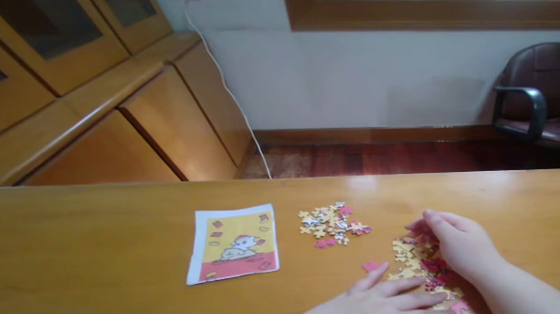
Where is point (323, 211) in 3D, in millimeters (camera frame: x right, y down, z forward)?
(59, 103, 435)

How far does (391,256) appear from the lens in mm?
332

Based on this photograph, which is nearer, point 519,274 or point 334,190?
point 519,274

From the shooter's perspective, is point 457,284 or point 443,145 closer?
point 457,284

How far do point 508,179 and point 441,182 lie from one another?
0.115 m

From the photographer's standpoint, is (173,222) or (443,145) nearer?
(173,222)

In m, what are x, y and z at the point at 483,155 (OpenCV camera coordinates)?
(1.189, -0.059, 1.584)

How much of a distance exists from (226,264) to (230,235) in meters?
0.058

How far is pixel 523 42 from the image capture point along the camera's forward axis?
1.385 metres

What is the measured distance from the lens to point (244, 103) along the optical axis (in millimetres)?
1744

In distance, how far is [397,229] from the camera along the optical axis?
37.1 centimetres

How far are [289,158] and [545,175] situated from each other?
153.1cm

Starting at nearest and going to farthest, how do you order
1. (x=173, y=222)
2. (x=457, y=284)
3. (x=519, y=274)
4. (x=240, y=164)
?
(x=519, y=274), (x=457, y=284), (x=173, y=222), (x=240, y=164)

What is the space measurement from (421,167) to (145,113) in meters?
1.264

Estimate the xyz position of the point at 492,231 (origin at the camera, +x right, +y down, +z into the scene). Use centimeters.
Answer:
(28.9, 12.7, 33.5)

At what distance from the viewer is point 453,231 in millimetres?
272

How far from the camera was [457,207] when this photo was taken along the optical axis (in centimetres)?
38.5

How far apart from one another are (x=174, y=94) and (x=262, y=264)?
1.045 meters

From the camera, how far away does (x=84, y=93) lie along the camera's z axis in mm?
1004

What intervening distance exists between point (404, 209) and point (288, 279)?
0.695ft

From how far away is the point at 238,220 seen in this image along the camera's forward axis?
0.456 metres

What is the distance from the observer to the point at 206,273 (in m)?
0.376

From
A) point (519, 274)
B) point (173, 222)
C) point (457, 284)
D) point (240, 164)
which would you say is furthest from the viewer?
point (240, 164)
